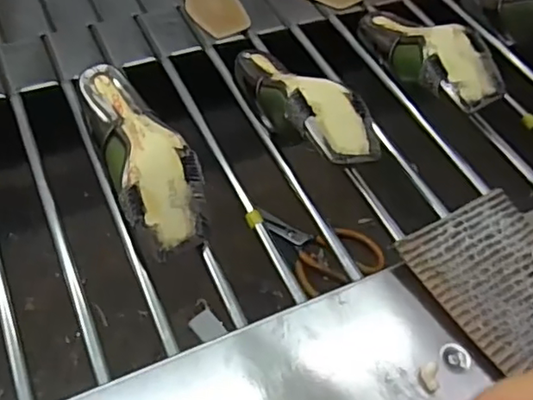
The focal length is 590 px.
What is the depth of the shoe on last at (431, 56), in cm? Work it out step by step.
Endpoints: (358, 21), (505, 89)
True span ≈ 19.9 cm
Span in the image = sqrt((505 - 358)^2 + (89 - 21)^2) = 162 px
Distance from the camera = focal length * true span / span in the image = 590 * 19.9 / 162 = 72.5 cm
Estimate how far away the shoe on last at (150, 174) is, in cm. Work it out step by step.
Endpoints: (103, 63), (178, 251)
True span ≈ 21.3 cm
Span in the image = sqrt((178 - 103)^2 + (251 - 63)^2) = 202 px
Distance from the camera = focal length * true span / span in the image = 590 * 21.3 / 202 = 62.2 cm
